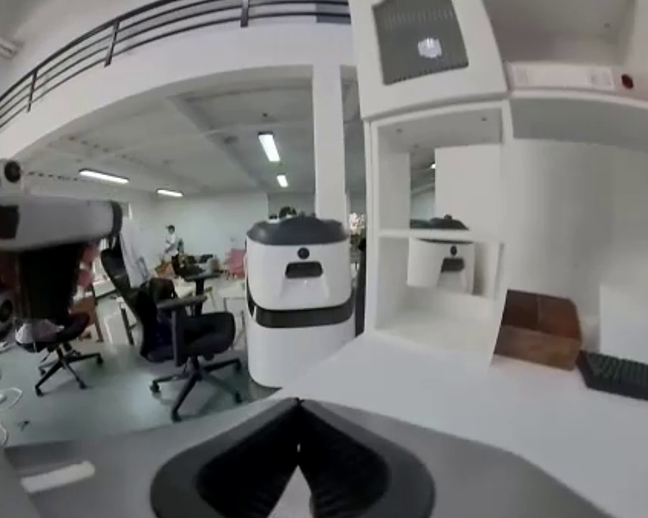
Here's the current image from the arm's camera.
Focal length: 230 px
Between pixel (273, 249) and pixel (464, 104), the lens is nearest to pixel (464, 104).
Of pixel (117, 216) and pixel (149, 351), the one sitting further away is pixel (149, 351).
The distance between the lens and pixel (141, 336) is 95.0 cm.
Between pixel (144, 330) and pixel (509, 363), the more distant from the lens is pixel (144, 330).
